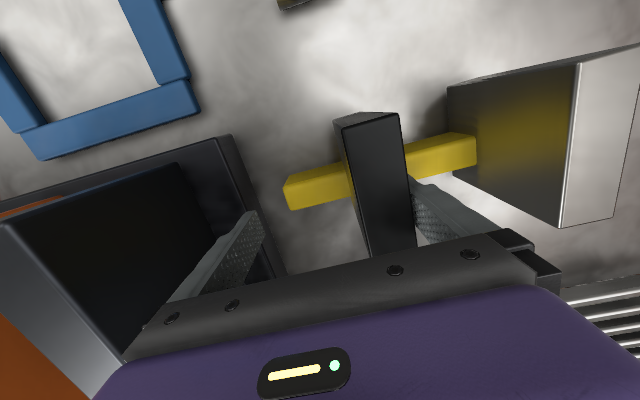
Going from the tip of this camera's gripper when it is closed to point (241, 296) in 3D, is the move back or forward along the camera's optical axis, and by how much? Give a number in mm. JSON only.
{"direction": "back", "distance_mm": 112}

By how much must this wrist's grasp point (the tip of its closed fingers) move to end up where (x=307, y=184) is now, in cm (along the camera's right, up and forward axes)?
(-1.6, 1.9, 2.0)

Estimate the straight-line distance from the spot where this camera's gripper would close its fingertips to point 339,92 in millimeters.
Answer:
113

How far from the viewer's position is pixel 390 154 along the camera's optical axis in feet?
0.391

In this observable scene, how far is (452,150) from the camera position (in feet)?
0.632

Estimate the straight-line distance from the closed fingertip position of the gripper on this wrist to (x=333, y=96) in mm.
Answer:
109

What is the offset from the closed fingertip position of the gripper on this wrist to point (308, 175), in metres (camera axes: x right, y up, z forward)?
(-0.015, 0.028, 0.034)

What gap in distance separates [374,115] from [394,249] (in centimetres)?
8.0

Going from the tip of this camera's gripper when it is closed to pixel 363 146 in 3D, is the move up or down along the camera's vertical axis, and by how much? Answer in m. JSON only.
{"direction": "up", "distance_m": 0.032}

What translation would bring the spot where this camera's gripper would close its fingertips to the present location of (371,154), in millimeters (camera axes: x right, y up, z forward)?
(23, 29, -66)

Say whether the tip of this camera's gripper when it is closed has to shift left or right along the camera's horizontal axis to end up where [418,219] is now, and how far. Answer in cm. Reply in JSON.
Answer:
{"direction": "right", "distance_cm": 5.3}

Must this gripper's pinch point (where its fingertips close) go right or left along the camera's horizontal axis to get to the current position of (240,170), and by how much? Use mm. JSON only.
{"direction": "left", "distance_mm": 84}

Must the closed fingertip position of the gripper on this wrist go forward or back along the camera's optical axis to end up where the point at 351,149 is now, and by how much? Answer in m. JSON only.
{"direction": "back", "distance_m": 0.067}

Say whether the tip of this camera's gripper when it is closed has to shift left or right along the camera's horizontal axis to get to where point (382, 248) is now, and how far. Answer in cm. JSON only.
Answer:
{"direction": "right", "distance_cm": 3.4}

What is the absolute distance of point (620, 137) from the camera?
0.376 ft

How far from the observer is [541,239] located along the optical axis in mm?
273

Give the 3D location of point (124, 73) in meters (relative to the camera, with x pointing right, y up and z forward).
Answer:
(-0.183, 0.118, 0.214)

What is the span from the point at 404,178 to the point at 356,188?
26mm

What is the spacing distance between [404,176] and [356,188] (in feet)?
0.086

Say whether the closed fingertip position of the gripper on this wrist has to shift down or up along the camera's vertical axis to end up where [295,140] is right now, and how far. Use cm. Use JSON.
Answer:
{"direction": "up", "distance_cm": 6.6}
